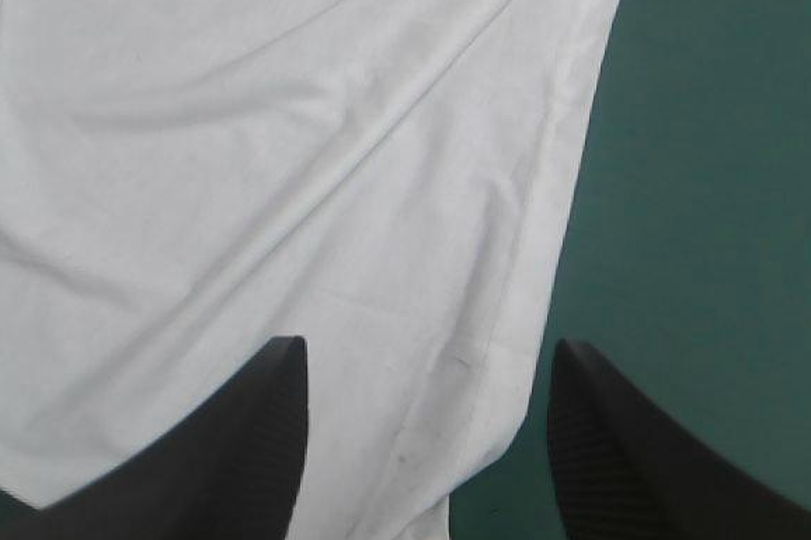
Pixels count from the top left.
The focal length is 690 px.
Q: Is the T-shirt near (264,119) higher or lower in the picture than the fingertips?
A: higher
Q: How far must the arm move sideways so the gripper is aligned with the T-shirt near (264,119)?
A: left by 8 centimeters
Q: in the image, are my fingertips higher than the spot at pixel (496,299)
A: no
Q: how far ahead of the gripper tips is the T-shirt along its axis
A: 23 centimeters
